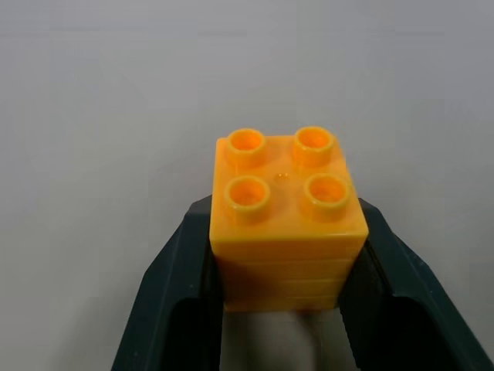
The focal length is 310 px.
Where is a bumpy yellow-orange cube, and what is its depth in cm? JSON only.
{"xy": [289, 232], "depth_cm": 6.1}
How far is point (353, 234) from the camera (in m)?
0.061
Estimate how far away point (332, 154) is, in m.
0.075
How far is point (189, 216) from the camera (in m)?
0.072
